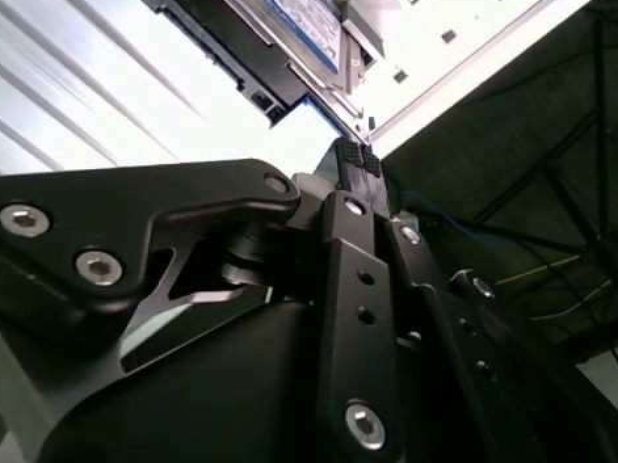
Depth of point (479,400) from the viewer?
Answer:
8 cm
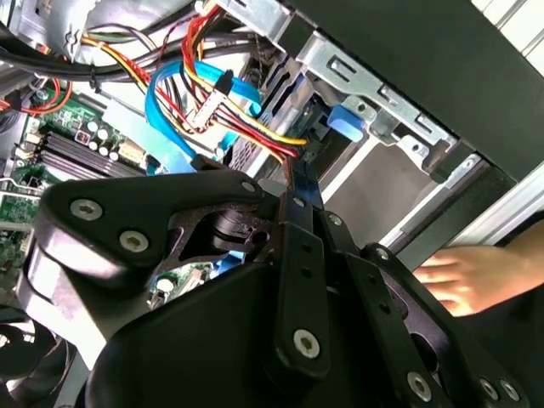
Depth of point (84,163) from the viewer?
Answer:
30 cm
